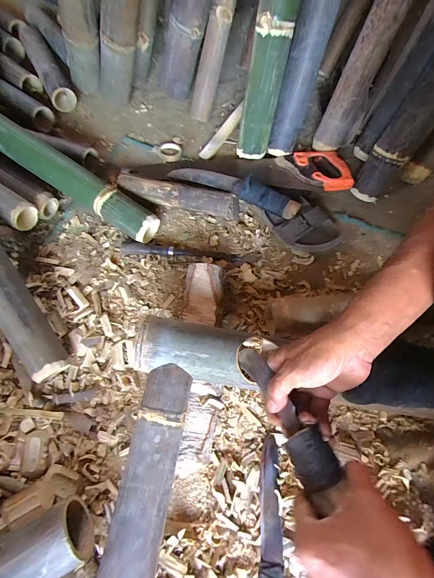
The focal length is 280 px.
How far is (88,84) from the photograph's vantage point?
27.68 inches

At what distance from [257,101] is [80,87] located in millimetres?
473

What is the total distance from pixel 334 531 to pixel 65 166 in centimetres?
67.4

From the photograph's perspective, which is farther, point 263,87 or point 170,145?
point 170,145

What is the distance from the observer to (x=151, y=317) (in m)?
0.41

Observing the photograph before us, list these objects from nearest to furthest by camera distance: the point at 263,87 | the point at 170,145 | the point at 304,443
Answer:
the point at 304,443, the point at 263,87, the point at 170,145

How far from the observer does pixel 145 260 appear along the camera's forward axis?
1.874 ft

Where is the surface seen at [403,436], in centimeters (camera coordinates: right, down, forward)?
(30.5, 24.2, 45.9)

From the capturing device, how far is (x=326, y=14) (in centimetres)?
49.1

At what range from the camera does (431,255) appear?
0.28 m

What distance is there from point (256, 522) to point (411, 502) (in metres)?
0.24

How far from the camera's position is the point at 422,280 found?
289mm

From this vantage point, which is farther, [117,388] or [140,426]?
[117,388]

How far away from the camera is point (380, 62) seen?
1.773ft

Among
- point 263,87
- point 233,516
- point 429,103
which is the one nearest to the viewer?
point 233,516

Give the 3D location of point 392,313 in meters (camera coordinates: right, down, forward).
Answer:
(0.180, 0.025, 0.287)

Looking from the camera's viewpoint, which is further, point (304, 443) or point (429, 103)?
point (429, 103)

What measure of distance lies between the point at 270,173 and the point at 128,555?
26.40 inches

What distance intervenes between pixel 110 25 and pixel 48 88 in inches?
9.42

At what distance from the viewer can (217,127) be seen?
2.285 feet

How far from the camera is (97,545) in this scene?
40.6 cm

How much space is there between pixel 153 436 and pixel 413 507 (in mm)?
408

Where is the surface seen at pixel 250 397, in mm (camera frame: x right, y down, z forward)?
(56, 186, 479)
